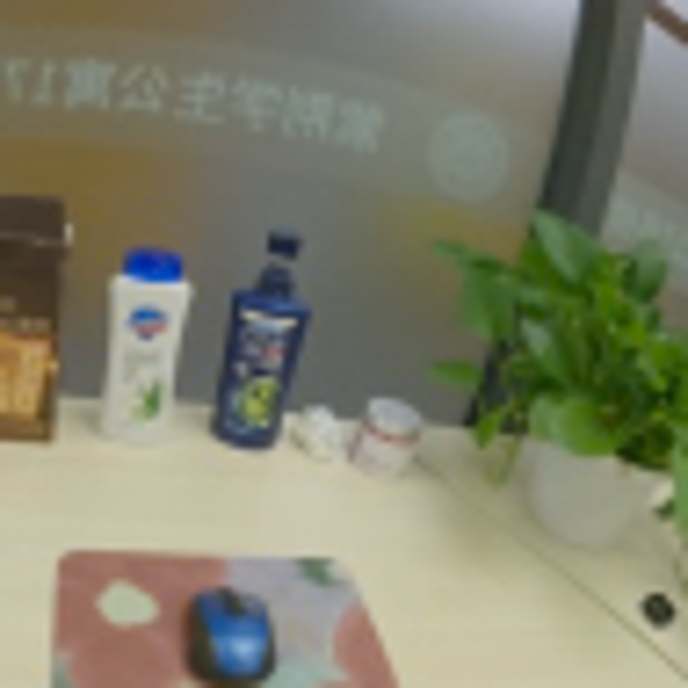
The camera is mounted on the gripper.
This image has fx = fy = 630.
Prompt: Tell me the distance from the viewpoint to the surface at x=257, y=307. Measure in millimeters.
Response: Approximately 637 millimetres.

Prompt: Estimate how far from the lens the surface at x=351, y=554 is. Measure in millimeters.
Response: Approximately 572 millimetres.

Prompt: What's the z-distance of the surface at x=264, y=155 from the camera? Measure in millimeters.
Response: Approximately 760 millimetres.

